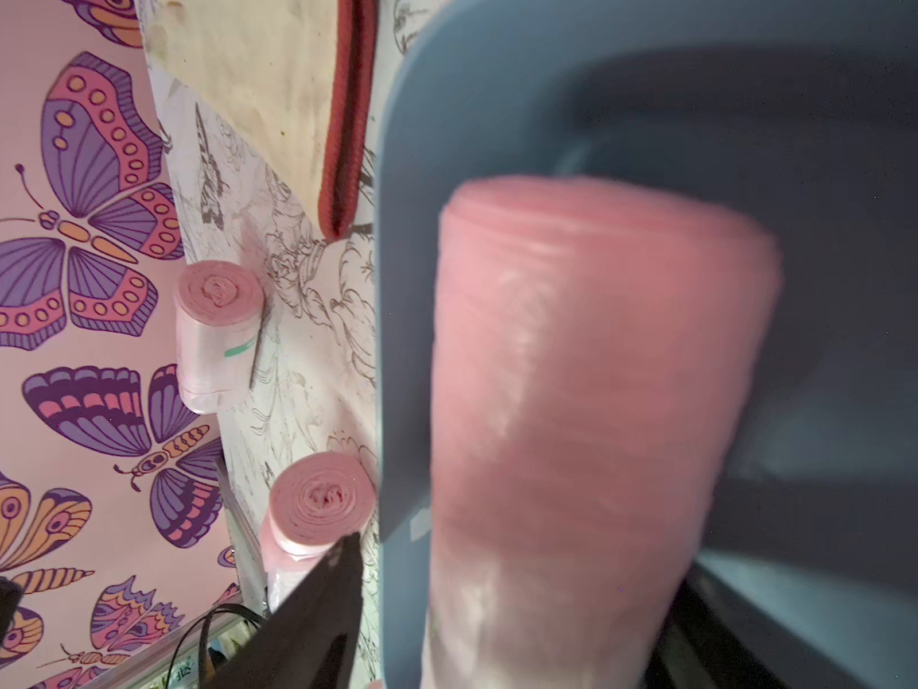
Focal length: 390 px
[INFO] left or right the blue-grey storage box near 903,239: Right.
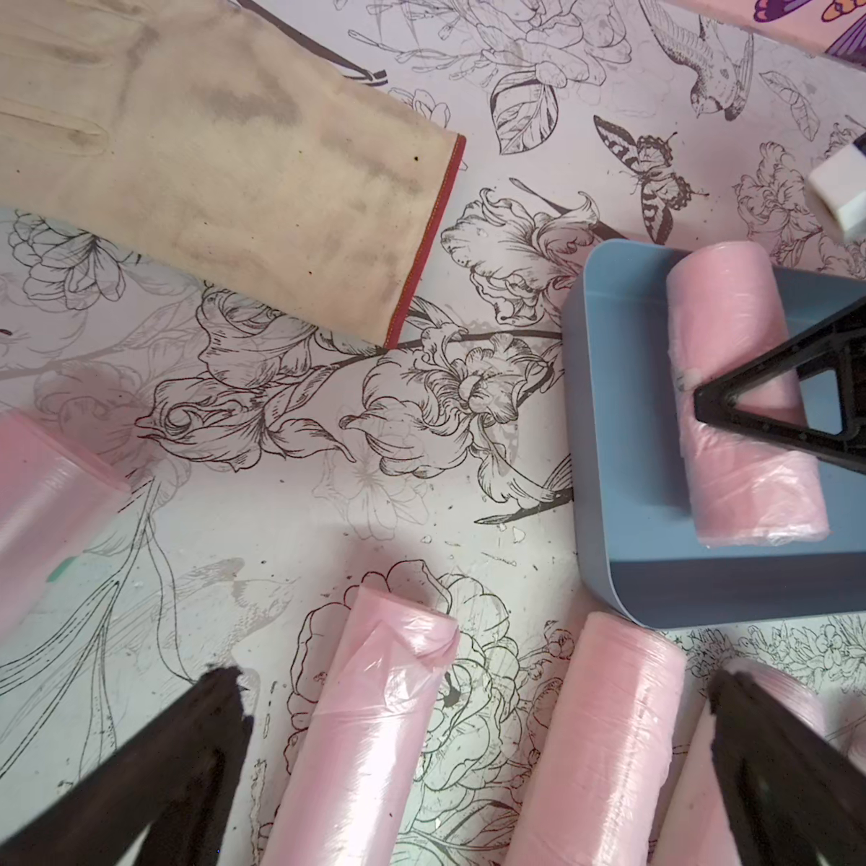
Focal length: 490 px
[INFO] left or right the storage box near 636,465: Right.
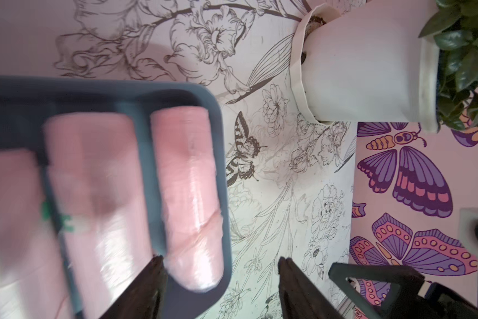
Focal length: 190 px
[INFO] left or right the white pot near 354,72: Right.
